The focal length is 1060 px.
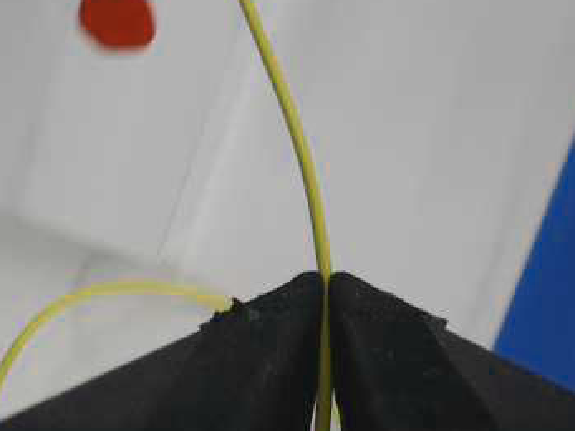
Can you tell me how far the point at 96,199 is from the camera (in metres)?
0.24

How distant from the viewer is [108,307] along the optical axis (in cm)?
25.8

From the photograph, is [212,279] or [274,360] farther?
[212,279]

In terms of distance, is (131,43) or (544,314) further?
(544,314)

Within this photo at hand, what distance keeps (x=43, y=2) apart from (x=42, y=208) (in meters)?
0.05

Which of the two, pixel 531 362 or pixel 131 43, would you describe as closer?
pixel 131 43

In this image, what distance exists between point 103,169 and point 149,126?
0.047 ft

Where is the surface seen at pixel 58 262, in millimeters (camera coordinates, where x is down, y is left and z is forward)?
(11, 55, 255)

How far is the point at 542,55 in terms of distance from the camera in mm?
269

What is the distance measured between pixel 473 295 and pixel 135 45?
0.11 metres

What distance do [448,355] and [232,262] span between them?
157mm

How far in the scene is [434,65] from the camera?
0.27 meters

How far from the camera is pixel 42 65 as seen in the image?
0.781 feet

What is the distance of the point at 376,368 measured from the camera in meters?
0.10

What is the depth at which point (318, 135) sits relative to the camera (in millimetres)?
263

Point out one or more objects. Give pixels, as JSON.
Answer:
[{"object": "solder", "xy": [277, 85]}]

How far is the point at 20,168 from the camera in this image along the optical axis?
0.24 m

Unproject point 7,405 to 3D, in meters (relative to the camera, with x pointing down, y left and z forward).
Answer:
(0.046, 0.068, 0.258)
